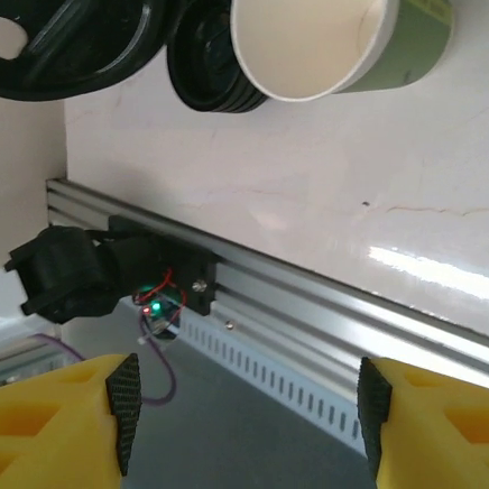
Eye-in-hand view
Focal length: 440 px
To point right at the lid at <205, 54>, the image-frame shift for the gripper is up.
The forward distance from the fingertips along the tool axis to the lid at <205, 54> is 11.6 in.
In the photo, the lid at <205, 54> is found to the left of the gripper.
